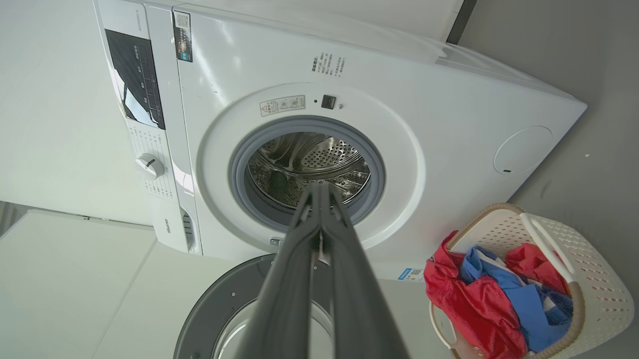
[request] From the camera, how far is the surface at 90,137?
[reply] 43.5 in.
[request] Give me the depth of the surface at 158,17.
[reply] 13.3 in.
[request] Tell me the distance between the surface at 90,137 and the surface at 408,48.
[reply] 54.3 in.
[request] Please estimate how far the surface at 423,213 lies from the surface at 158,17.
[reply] 24.1 in.
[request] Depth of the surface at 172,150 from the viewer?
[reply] 19.0 in.
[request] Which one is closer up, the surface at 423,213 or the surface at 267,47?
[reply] The surface at 267,47.
